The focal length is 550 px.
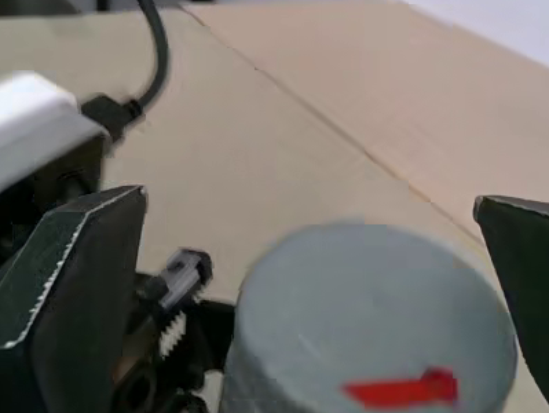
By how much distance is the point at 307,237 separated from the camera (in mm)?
101

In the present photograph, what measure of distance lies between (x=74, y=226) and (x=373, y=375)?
0.051 metres

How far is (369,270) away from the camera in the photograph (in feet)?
0.321

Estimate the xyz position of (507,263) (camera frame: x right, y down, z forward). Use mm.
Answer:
(41, 10, 96)

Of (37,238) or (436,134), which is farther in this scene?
(436,134)

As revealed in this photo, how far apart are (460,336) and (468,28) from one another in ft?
2.624

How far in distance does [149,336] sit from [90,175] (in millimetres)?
47

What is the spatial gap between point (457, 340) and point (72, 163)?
95 millimetres

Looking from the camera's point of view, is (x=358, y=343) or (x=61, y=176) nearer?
(x=358, y=343)

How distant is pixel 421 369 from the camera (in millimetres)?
90

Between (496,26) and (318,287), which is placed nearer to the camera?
(318,287)

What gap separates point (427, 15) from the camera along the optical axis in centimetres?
86.3

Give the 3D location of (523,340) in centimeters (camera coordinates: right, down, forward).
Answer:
(4.2, 2.2, 9.3)

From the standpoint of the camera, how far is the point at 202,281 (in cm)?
17.4

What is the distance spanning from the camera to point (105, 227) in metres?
0.081

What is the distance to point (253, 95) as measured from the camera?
0.532 meters

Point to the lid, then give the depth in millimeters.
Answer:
(368,339), 93 millimeters

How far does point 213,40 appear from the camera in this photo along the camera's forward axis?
0.643 meters
